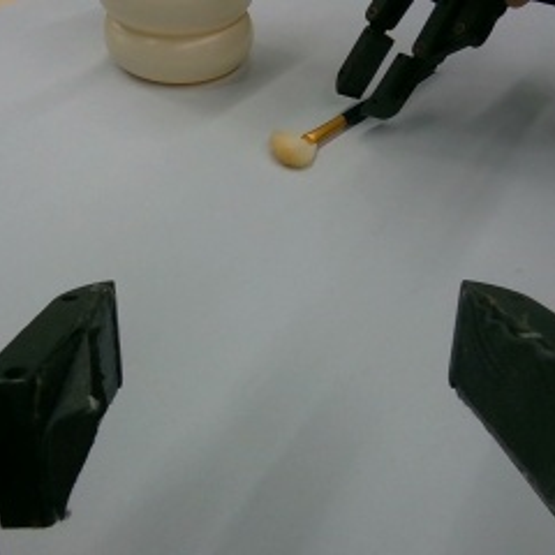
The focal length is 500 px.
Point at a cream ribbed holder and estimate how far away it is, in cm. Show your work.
Pixel: (176, 40)
Edge pixels: (107, 41), (250, 41)
Apparent size = 250 - 107 = 143 px
Real size ~ 9.5 cm
Depth = focal length * real size / apparent size = 500 * 9.5 / 143 = 33.2 cm
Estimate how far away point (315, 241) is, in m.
0.248
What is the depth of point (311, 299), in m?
0.224
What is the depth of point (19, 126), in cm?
30.3
